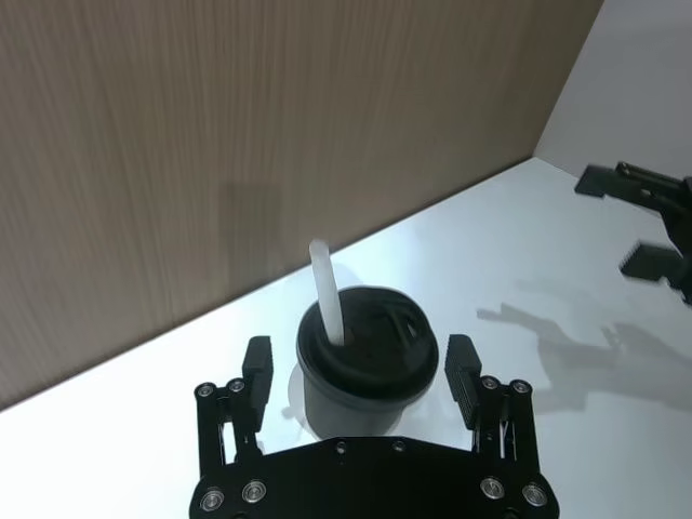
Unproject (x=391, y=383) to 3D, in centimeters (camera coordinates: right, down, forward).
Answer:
(2.7, 6.9, 24.2)

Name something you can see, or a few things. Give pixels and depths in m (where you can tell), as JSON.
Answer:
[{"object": "cup", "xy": [367, 369], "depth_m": 0.247}, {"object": "straw", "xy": [327, 295]}]

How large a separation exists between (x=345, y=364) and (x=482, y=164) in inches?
18.72

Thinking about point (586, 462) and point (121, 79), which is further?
point (586, 462)

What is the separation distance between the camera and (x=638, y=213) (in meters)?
0.675

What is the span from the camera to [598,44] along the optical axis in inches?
24.05

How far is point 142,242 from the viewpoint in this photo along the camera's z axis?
0.284 meters

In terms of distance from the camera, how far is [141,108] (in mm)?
232

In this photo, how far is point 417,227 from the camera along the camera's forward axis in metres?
0.551

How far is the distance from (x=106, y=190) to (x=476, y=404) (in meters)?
0.227

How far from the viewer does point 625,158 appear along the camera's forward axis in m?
0.652

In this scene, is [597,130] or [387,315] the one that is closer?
[387,315]

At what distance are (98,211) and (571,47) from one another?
2.098 feet

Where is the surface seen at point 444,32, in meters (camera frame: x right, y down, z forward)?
(0.089, -0.205, 0.378)

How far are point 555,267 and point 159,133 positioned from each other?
47.5cm

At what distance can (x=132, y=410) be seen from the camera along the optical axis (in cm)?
31.8

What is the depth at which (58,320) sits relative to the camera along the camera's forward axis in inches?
10.74

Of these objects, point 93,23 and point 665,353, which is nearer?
point 93,23
